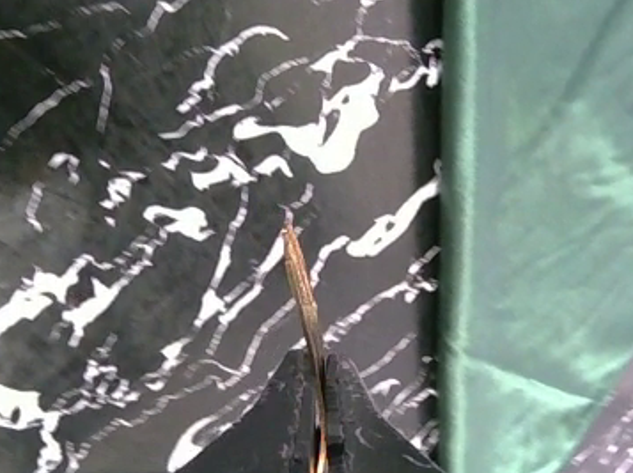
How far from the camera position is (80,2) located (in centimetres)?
17.6

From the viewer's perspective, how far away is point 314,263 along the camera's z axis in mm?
261

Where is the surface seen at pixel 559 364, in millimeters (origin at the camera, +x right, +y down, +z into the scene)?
(149, 78, 417)

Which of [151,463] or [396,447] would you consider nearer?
[396,447]

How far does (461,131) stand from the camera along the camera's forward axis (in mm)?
266

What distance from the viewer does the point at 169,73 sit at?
0.20m

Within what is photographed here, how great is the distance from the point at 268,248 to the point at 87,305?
0.07 metres

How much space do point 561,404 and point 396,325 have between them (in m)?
0.20

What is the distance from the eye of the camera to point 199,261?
0.752 ft

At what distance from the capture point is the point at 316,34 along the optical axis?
22.1 cm

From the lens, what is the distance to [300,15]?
0.21 meters

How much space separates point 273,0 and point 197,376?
0.427 feet

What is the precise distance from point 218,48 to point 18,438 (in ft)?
0.44

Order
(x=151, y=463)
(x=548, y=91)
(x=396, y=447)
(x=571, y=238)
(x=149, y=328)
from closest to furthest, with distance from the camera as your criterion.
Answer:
(x=396, y=447), (x=149, y=328), (x=151, y=463), (x=548, y=91), (x=571, y=238)

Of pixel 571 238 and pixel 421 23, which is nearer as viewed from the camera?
pixel 421 23

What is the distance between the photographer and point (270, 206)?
238 millimetres

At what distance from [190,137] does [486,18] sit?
119mm

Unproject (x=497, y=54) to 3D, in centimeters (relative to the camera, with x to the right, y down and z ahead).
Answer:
(6.9, -7.0, 26.7)

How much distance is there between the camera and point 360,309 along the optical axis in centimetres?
28.8

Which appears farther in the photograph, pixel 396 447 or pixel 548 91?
pixel 548 91

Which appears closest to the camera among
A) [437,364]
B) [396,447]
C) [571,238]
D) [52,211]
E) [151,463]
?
[396,447]

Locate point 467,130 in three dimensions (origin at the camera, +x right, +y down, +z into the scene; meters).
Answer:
(0.058, -0.041, 0.267)

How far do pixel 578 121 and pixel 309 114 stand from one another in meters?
0.15
